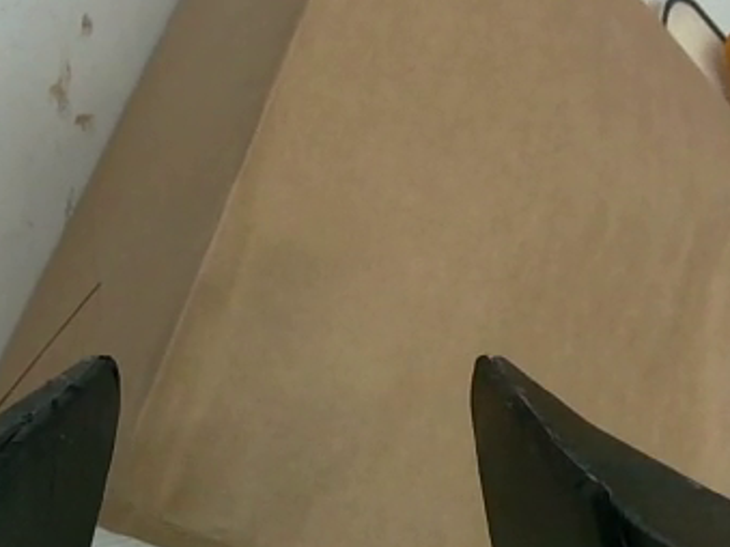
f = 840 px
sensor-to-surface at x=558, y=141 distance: 11.1 in
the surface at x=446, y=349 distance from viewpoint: 9.4 in
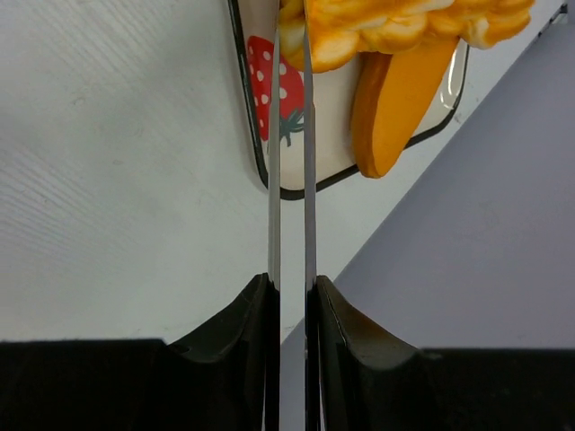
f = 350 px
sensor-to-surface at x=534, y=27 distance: 17.9 in
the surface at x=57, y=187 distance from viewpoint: 7.8 in
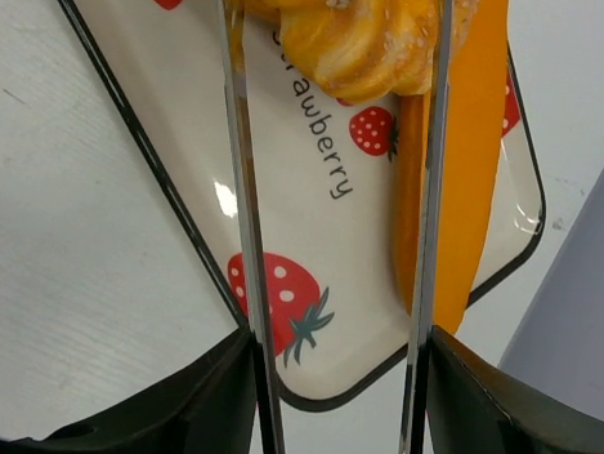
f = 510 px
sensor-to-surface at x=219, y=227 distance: 11.8 in
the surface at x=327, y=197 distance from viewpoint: 13.0 in
